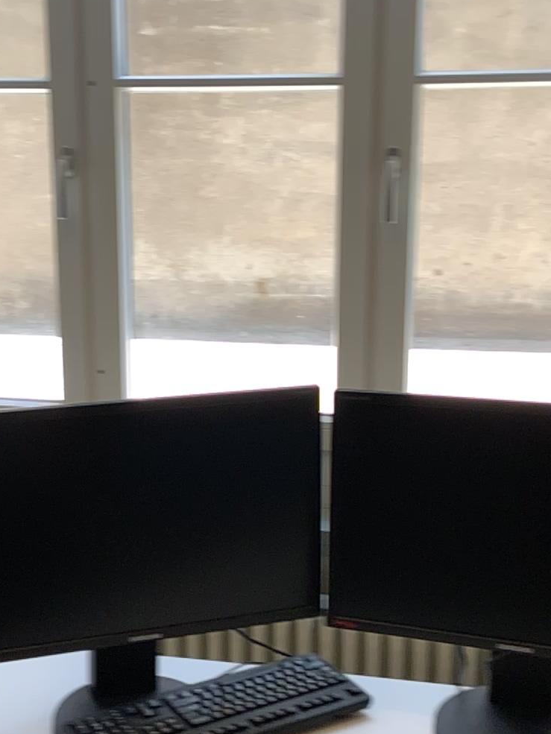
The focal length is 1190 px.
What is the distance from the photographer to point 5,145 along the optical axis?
16.0 ft

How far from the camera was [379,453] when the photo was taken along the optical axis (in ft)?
5.65

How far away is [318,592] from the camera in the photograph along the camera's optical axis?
1777 mm

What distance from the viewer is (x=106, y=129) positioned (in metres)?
2.52

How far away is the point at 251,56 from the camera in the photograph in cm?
430

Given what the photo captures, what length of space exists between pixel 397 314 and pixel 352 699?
944 mm

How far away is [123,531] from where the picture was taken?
169cm

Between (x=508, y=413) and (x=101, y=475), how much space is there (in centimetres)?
58

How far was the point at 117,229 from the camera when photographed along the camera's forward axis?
2.57m

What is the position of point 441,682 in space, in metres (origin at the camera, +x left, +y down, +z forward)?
(-0.32, 0.61, 2.28)

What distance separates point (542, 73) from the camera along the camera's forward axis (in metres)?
2.24

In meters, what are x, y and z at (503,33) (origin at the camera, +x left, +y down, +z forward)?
(-0.78, -1.14, 4.14)

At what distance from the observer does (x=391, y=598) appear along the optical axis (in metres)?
1.75

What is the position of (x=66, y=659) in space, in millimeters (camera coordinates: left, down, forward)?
(366, 515, 2060)
